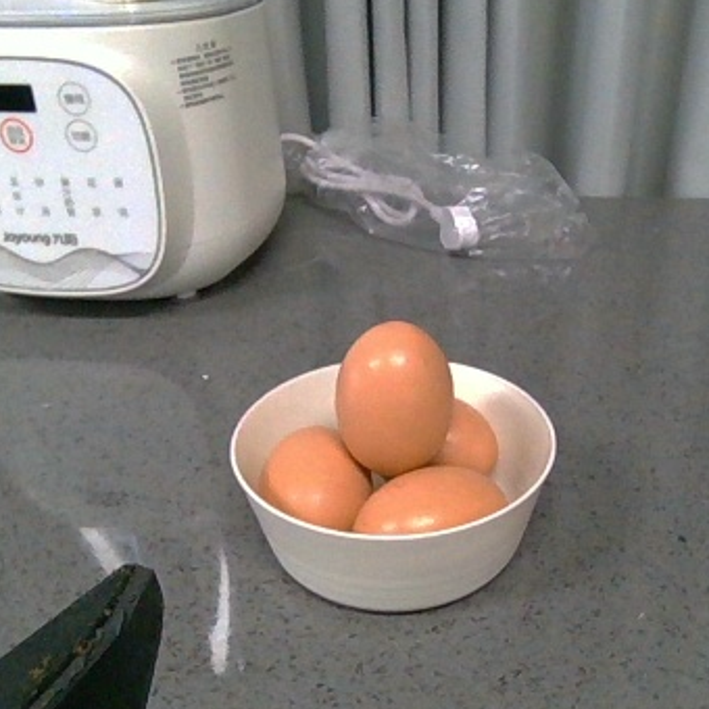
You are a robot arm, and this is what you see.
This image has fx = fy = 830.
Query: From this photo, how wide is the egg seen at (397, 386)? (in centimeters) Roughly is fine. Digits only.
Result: 4
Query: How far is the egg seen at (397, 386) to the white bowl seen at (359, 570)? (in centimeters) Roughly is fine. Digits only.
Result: 6
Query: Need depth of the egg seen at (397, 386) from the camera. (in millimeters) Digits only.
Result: 283
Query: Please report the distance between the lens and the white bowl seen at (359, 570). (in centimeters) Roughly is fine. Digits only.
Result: 27
